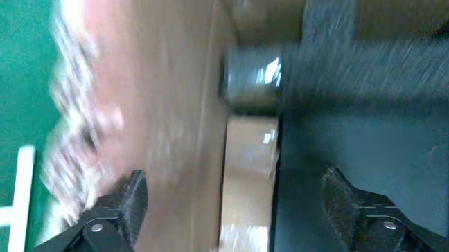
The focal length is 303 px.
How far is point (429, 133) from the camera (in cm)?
29.2
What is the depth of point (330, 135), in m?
0.314
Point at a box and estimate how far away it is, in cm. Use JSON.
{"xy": [247, 203], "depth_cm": 29.6}
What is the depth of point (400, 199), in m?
0.299
